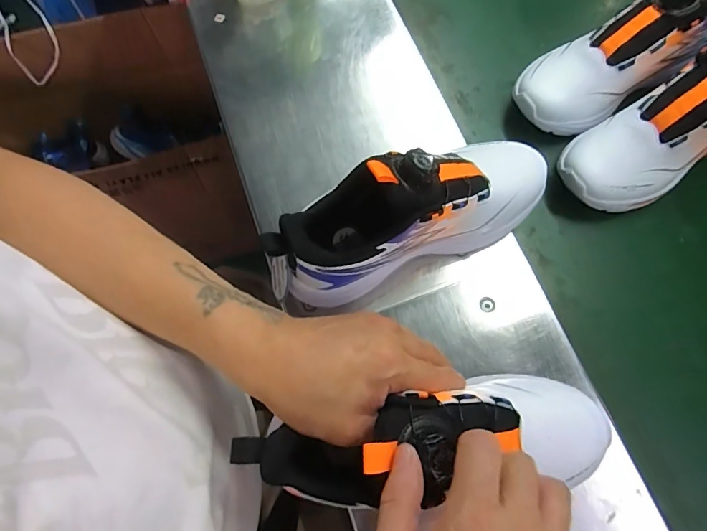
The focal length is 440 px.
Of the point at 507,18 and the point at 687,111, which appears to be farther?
the point at 507,18

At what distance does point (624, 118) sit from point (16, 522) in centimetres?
55.8

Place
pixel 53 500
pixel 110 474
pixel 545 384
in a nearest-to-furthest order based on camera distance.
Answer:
pixel 53 500 → pixel 110 474 → pixel 545 384

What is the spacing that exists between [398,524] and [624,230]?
1.304 ft

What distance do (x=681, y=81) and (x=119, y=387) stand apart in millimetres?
537

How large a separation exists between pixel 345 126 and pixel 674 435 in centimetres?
43.9

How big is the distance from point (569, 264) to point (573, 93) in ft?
0.589

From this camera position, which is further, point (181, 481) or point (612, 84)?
point (612, 84)

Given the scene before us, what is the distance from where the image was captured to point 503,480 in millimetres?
230

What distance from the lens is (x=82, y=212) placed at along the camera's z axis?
30.4 centimetres

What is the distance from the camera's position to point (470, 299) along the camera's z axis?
0.417 meters

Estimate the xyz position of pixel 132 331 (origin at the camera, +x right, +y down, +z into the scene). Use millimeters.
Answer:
(-150, 45, 301)

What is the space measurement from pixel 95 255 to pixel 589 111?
19.18 inches

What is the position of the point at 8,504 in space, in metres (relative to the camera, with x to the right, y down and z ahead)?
(-0.157, 0.109, 0.202)

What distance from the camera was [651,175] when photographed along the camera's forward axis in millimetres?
438

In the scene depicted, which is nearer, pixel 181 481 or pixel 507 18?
pixel 181 481

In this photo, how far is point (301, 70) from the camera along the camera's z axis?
0.508 m

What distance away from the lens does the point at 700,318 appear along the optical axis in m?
0.445

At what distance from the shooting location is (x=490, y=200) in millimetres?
373

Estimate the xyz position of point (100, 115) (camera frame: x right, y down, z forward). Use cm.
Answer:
(-59.0, -34.8, 103.1)

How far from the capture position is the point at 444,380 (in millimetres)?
318

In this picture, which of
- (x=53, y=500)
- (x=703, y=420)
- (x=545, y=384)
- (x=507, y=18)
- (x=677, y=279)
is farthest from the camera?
(x=507, y=18)

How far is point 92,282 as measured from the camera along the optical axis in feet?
0.945
